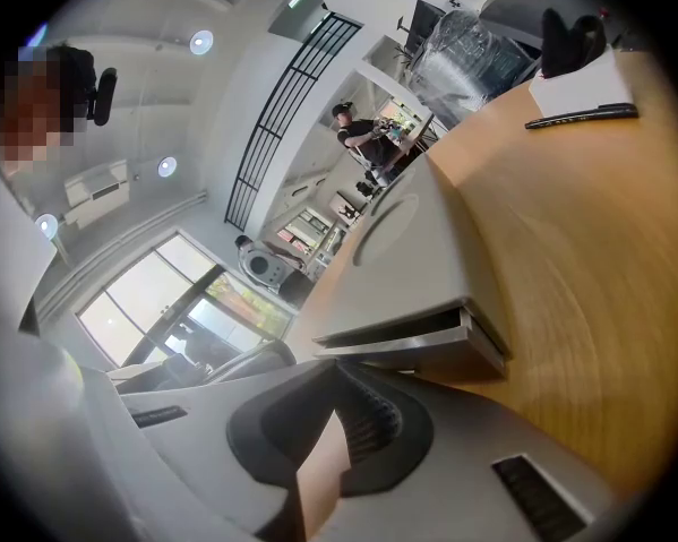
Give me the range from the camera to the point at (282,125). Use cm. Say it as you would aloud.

three hundred seventy-one centimetres

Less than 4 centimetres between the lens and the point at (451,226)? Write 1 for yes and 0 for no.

0

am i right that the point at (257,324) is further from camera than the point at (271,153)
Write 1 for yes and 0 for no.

1

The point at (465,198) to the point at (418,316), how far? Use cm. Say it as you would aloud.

twenty-three centimetres

